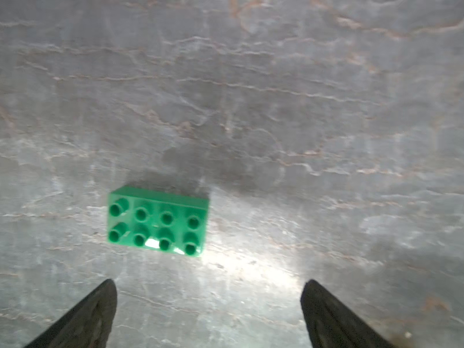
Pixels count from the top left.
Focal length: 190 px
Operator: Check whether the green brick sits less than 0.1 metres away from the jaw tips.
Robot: yes
